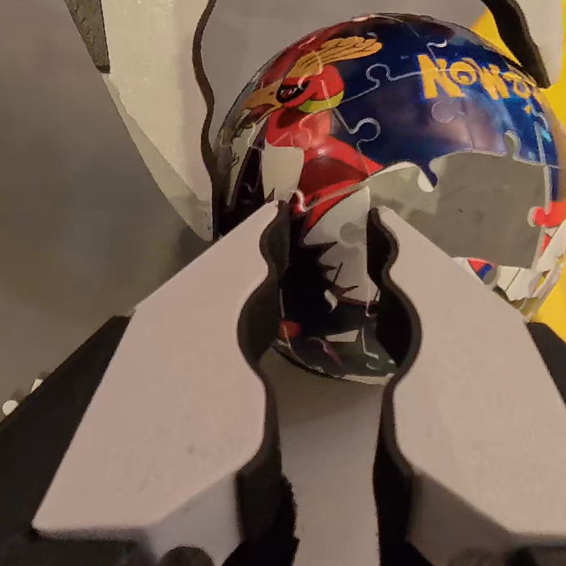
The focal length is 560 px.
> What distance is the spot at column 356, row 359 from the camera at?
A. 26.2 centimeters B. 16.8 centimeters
B
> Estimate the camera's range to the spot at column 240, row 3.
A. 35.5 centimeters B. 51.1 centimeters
A
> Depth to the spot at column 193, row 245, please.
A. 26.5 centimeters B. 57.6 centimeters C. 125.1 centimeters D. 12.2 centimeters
A
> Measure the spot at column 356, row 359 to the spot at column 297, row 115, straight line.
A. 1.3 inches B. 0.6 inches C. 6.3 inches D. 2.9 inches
D
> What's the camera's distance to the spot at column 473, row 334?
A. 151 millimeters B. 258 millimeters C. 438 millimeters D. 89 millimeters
D
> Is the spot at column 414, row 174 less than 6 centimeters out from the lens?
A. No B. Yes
A
